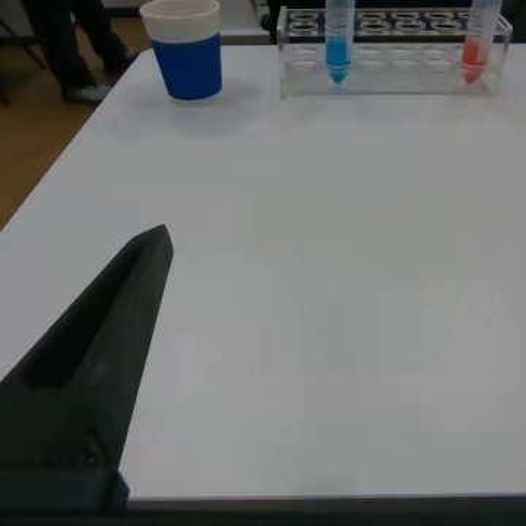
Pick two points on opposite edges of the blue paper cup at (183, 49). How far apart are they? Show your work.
Real size ≈ 6.2 cm
Endpoints: (155, 51), (220, 48)
Size in pixels = √((220 - 155)² + (51 - 48)²) = 65 px
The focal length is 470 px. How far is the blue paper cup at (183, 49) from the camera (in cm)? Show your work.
Distance from the camera = focal length × real size / size in pixels = 470 × 6.2 / 65 = 44.8 cm
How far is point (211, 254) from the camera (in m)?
0.332
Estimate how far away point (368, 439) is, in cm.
23.4
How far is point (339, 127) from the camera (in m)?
0.464
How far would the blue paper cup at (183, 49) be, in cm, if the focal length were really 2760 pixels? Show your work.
Distance from the camera = focal length × real size / size in pixels = 2760 × 6.2 / 65 = 263.3 cm
